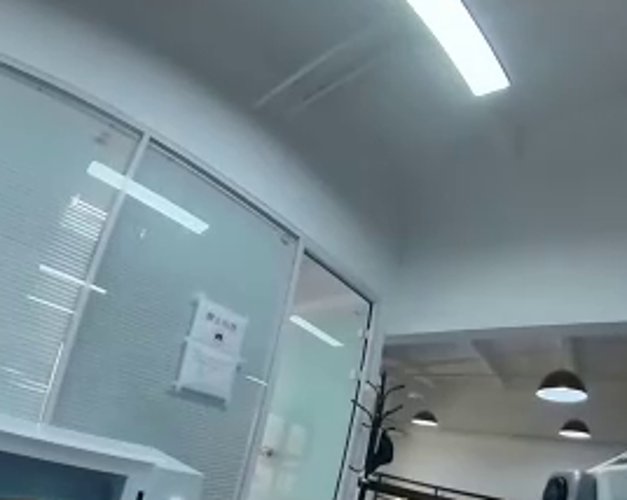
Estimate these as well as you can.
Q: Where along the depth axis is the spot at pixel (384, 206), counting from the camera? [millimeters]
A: 3234 mm
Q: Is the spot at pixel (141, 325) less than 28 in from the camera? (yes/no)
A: no
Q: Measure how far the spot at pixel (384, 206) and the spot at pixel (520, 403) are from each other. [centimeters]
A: 272.3 cm
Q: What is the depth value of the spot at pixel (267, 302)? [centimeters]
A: 196.5 cm
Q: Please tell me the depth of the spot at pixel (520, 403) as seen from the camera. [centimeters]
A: 376.1 cm
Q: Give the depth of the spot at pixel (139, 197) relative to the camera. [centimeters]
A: 154.3 cm
